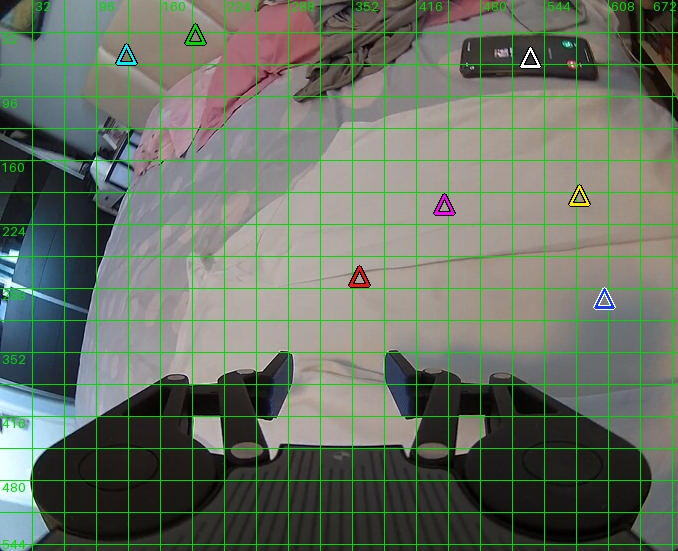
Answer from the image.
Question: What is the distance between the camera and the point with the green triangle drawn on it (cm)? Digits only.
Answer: 76.0

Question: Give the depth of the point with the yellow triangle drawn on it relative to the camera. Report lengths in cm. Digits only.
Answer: 18.4

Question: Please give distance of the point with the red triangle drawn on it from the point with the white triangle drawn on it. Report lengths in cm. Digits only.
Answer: 30.6

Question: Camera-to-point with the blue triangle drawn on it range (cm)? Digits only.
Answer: 15.7

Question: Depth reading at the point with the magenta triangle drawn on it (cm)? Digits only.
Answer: 25.3

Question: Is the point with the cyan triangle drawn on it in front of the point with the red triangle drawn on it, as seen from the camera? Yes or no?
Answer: No.

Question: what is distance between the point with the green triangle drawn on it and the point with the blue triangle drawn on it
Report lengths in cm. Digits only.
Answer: 127.4

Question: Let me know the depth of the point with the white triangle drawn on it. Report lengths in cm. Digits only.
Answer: 22.7

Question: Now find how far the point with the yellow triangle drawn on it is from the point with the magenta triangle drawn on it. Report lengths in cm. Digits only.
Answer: 11.6

